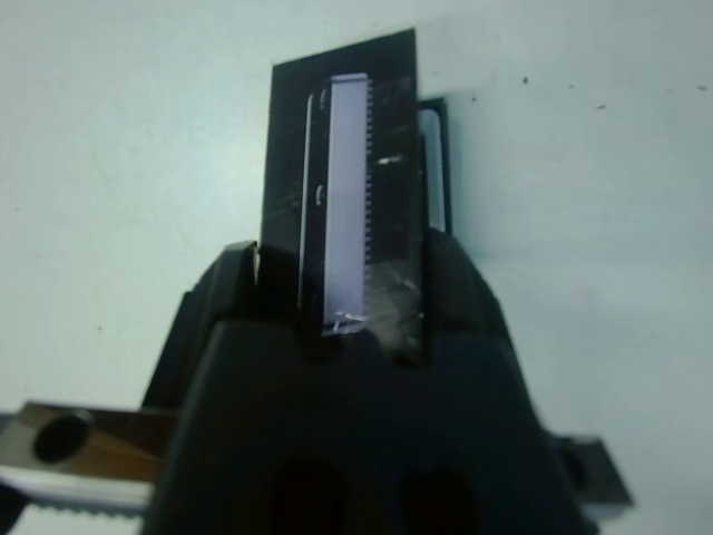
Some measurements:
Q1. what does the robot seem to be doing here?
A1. gripping a flat black object

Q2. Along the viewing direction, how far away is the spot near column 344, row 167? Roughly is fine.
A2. approx. 0.10 m

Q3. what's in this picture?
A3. a dark gripper seen from above is holding a flat black rectangular object with a pale strip down its middle, over a white surface.

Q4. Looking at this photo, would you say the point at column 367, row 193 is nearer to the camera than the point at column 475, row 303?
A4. nope

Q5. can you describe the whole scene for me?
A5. a dark gripper reaches in from the bottom, with its jaws around a flat black piece that has a pale strip on it. another dark-edged item peeks out behind it on the right. the surface underneath is whitish with a few small dark specks.

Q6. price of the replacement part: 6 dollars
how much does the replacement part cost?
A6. the replacement part costs 6 dollars.

